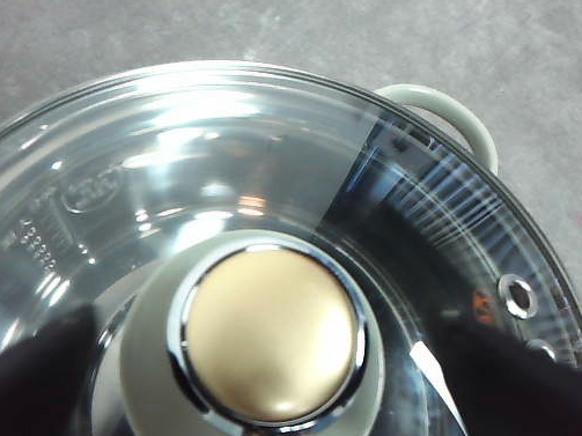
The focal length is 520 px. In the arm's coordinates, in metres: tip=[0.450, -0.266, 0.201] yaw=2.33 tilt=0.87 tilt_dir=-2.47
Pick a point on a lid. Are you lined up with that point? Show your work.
Lid: pixel (57, 221)
Going straight down, the gripper lands at: (261, 317)
Gap right in the picture ≈ -0.073 m
Gap up in the picture ≈ 0.055 m
Picture right, in the arm's axes = (cos(yaw), sin(yaw)) = (cos(2.33), sin(2.33)) = (-0.688, 0.725)
Picture up, in the arm's axes = (-sin(yaw), cos(yaw)) = (-0.725, -0.688)
Move = gap right × picture right + gap up × picture up = -0.073 × (-0.688, 0.725) + 0.055 × (-0.725, -0.688) = (0.010, -0.091) m
Goal = tip + move = (0.450, -0.266) + (0.010, -0.091) = (0.460, -0.357) m
Length of the move = √(0.010² + (-0.091)²) = 0.092 m
Lined up (within 0.02 m)? 0.092 ≥ 0.02, so no
